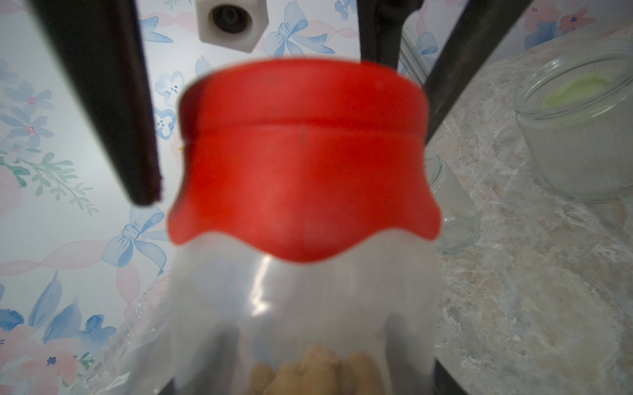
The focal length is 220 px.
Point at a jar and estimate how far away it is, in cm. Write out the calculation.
Pixel: (574, 100)
Endpoints: (573, 53), (573, 197)
Size in pixels = 197 - 53 = 144 px
Actual size: about 13.9 cm
Depth = focal length * actual size / size in pixels = 220 * 13.9 / 144 = 21.2 cm
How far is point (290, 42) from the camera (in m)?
0.550
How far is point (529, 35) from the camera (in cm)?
46.2
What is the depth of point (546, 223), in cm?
25.6
